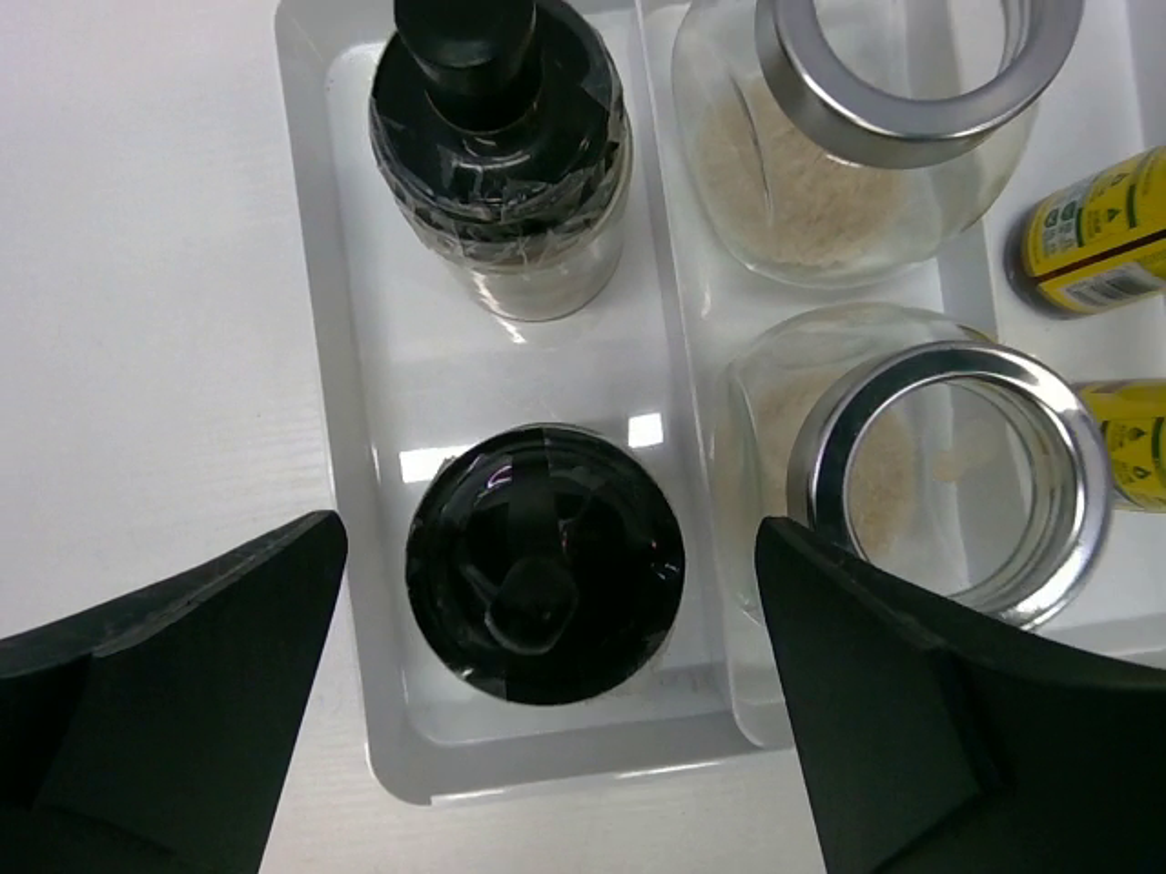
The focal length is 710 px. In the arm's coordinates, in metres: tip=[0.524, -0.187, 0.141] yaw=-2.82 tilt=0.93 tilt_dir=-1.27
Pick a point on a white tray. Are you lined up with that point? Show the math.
White tray: pixel (427, 374)
Where the gripper would land if lowered vertically: (549, 529)
Offset right in the image ≈ -0.046 m
Offset up in the image ≈ 0.049 m
Image right, in the arm's axes = (cos(yaw), sin(yaw)) = (cos(-2.82), sin(-2.82)) = (-0.949, -0.316)
Image up, in the arm's axes = (-sin(yaw), cos(yaw)) = (0.316, -0.949)
Move = offset right × image right + offset up × image up = -0.046 × (-0.949, -0.316) + 0.049 × (0.316, -0.949) = (0.059, -0.032) m
Goal = tip + move = (0.524, -0.187) + (0.059, -0.032) = (0.583, -0.219) m
Distance to move = √(0.059² + (-0.032)²) = 0.067 m
Lined up (within 0.02 m)? 0.067 ≥ 0.02, so no
